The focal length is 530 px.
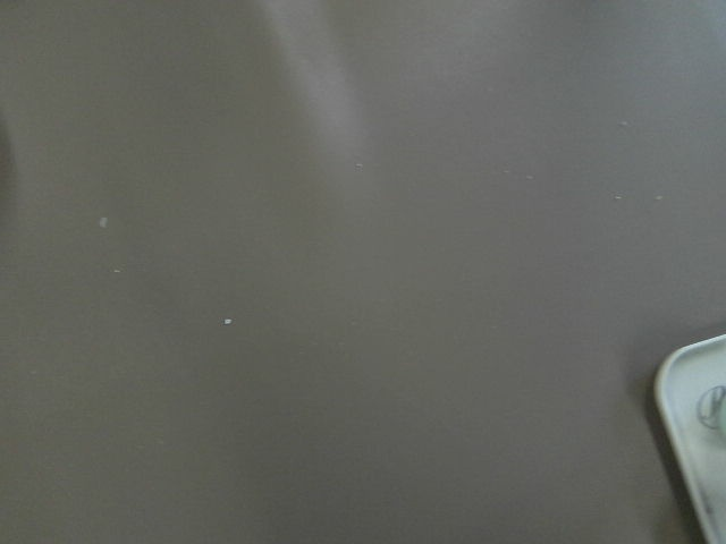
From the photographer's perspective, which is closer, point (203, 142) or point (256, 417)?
point (256, 417)

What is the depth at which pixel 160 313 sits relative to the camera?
37.3cm

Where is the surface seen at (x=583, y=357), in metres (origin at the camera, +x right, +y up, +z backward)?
(0.158, -0.059, -0.378)

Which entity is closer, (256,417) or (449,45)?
(256,417)

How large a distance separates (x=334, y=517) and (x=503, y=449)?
0.126m

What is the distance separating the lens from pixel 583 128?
400mm

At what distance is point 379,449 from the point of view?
0.366 m

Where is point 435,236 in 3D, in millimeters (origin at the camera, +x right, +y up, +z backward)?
(52, 28, -386)

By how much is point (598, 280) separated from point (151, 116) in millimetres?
351

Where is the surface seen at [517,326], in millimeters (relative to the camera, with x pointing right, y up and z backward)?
(111, -37, -380)

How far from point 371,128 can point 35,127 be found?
24.8 centimetres

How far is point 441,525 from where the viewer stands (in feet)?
1.184

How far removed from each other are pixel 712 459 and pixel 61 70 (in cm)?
55.2

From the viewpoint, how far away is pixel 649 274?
387 millimetres

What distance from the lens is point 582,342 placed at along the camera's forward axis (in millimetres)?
380

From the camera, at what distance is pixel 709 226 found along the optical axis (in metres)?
0.394

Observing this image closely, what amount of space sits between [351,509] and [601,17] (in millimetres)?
415

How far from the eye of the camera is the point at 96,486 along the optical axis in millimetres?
358

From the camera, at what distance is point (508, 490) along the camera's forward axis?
36.5cm

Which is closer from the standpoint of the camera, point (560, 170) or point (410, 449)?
point (410, 449)

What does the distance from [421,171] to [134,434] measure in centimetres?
27.6
